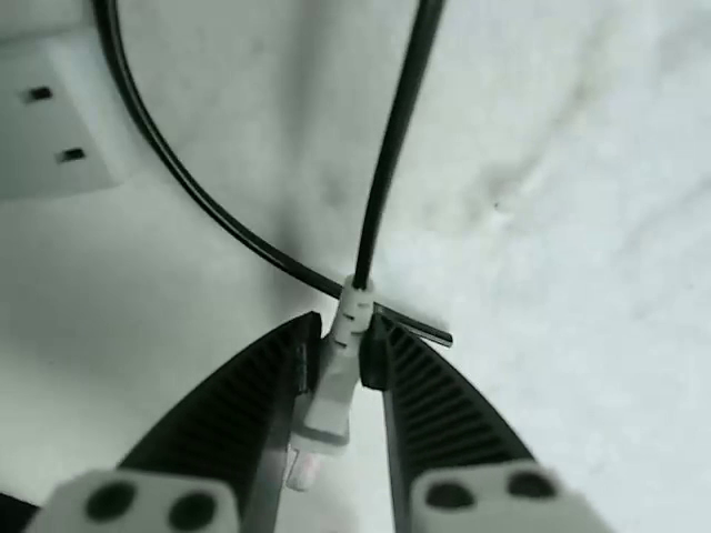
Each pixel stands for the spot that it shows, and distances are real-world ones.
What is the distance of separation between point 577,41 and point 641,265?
61mm

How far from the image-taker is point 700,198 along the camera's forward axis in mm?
122

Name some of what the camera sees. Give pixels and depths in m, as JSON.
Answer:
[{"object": "white table", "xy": [578, 167], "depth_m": 0.120}, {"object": "outlet socket", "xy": [44, 122], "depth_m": 0.102}, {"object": "white plug", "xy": [326, 402], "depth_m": 0.131}]

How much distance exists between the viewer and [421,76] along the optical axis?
9.1cm

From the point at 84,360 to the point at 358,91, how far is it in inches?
4.59

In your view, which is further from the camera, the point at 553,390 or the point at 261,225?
the point at 553,390

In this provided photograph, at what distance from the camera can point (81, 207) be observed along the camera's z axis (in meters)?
0.130

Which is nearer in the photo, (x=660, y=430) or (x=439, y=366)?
(x=439, y=366)

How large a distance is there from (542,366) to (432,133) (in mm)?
80

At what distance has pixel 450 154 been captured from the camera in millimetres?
120

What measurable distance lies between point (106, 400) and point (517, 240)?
137 mm

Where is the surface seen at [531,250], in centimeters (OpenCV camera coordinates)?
(4.8, -0.3, 13.2)

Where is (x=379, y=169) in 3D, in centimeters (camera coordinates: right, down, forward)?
(0.6, -1.8, 10.2)

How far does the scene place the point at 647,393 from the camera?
0.509 feet

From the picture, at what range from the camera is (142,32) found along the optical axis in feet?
0.358

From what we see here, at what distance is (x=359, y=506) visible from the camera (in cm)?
18.8

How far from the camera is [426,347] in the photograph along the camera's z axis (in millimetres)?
115

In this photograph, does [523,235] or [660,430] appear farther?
[660,430]
